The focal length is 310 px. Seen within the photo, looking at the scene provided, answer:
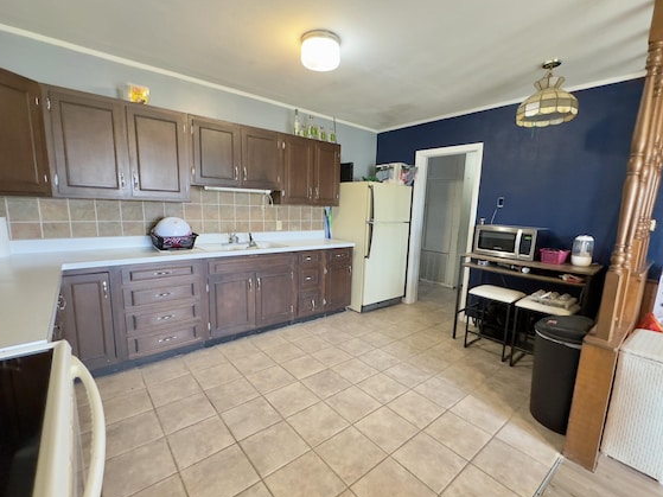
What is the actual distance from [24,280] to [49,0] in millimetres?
1647

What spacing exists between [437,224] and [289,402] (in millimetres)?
4279

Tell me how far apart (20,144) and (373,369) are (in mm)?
2979

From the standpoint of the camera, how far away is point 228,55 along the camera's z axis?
2446mm

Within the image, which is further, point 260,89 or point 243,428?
point 260,89

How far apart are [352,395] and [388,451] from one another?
0.53 meters

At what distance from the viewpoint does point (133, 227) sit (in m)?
2.81

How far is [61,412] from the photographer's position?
2.01 ft

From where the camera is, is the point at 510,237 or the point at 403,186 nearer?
the point at 510,237

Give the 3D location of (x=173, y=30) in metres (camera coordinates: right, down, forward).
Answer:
(-1.06, -1.47, 2.13)

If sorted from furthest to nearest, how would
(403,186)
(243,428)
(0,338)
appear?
(403,186), (243,428), (0,338)

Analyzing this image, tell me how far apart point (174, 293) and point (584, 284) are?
339 centimetres

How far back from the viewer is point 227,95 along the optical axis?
10.4ft

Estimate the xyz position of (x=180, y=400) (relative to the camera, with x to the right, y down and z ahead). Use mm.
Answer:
(-1043, 1061, 2146)

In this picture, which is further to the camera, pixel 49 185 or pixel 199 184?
pixel 199 184

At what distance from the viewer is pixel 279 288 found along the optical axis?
3.25 meters

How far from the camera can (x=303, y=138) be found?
3.43m

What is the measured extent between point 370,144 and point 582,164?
104 inches

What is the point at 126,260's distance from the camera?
2.36m

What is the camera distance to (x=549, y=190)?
2.92 m

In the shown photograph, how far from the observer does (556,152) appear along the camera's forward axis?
2.86m

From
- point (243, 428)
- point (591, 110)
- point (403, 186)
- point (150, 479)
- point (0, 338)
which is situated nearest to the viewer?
point (0, 338)

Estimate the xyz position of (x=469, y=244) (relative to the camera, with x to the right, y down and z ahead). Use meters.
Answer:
(1.59, -0.04, 3.45)
